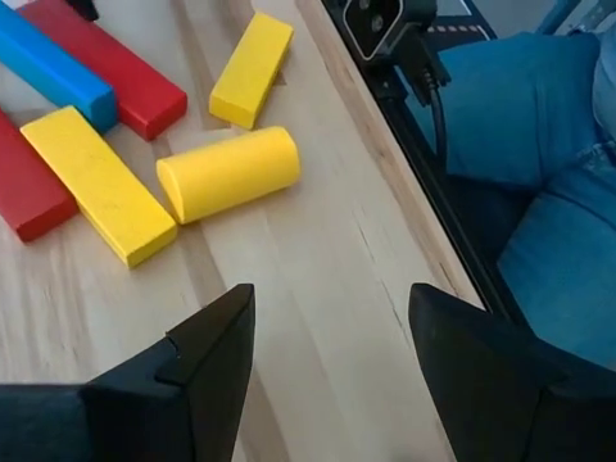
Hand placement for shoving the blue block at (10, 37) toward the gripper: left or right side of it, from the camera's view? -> left
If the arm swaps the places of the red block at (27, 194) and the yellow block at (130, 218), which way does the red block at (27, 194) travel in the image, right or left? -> right
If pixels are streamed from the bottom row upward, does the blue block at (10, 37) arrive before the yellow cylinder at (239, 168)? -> no
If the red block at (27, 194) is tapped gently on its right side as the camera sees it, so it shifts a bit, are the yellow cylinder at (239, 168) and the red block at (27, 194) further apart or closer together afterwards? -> further apart
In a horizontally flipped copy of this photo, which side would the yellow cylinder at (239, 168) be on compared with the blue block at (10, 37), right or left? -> left
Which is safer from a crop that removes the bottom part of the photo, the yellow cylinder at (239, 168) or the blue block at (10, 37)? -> the blue block
